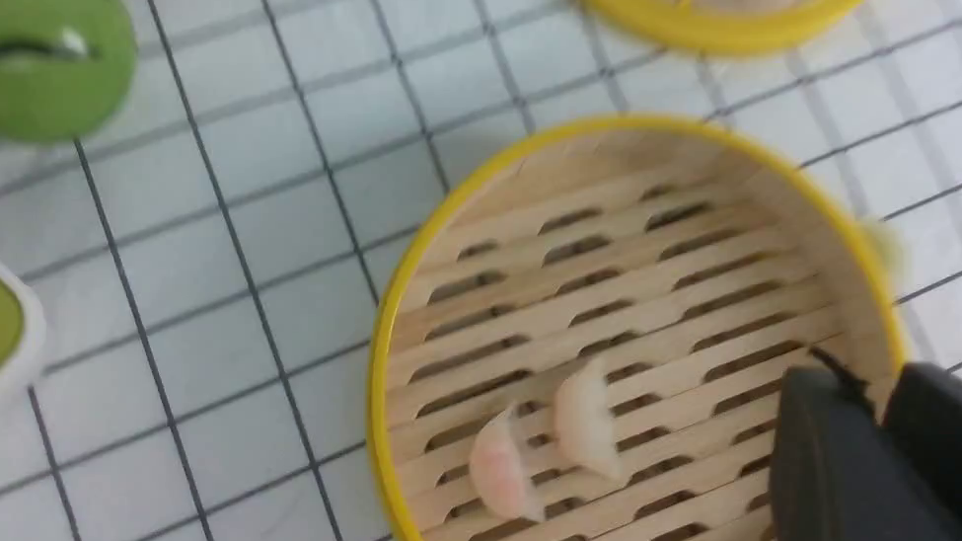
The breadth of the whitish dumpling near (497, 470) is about 2.2 cm.
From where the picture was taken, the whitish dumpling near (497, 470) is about 36.6 cm away.
